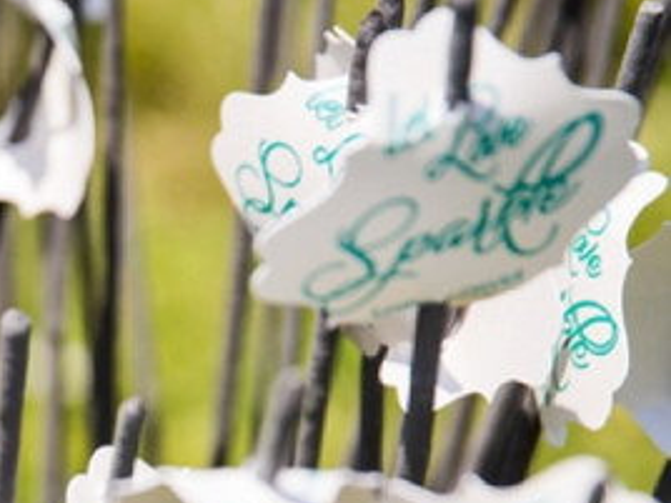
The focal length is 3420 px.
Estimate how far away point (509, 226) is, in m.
0.509
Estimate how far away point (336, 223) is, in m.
0.501
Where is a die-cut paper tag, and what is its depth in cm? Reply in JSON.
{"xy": [449, 181], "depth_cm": 50.2}
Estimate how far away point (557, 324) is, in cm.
57.8
